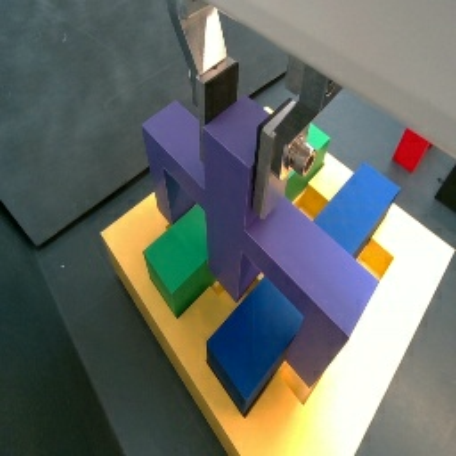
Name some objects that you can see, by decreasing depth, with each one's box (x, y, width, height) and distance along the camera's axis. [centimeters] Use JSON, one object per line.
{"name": "red block", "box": [394, 128, 37, 45], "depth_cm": 37.1}
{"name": "black block", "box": [435, 166, 21, 46], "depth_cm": 34.6}
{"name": "green block", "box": [285, 123, 45, 78], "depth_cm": 27.7}
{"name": "blue block", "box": [315, 164, 86, 92], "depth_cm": 23.2}
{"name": "green block", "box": [144, 207, 70, 110], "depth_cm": 21.0}
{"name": "yellow base board", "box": [102, 196, 350, 260], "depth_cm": 18.8}
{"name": "blue block", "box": [207, 280, 96, 135], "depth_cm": 17.6}

